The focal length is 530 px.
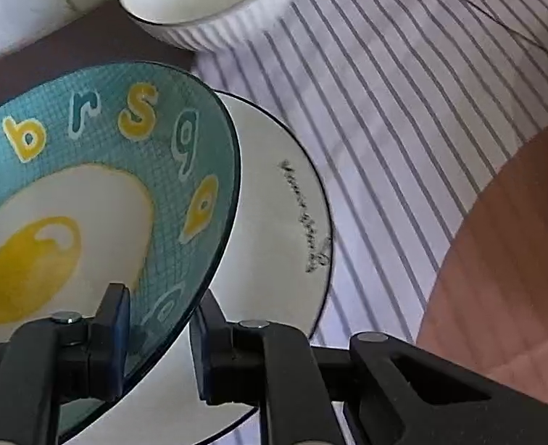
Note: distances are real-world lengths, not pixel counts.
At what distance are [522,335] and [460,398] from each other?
6.24 inches

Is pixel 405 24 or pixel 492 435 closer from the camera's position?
pixel 492 435

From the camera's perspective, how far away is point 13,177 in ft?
0.65

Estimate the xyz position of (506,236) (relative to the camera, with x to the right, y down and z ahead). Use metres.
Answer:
(0.109, 0.008, 0.234)

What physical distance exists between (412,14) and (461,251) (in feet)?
0.49

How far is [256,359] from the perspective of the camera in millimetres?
96

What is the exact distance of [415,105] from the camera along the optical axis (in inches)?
10.74

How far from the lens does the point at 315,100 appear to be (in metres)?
0.29

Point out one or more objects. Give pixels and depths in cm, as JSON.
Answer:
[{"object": "white plate", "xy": [277, 212], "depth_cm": 24.0}, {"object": "striped cloth", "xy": [401, 81], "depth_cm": 28.1}]

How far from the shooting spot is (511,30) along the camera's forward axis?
27.8cm

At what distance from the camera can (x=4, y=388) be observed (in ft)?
0.22

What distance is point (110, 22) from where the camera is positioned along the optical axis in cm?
36.2

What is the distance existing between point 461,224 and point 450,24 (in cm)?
12.6

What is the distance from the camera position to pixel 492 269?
0.23 meters

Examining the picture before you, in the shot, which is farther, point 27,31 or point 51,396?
point 27,31

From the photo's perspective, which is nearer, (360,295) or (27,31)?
(360,295)

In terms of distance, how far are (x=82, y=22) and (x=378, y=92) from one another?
23.8 centimetres

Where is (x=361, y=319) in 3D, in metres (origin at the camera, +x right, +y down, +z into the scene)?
(0.040, 0.043, 0.234)
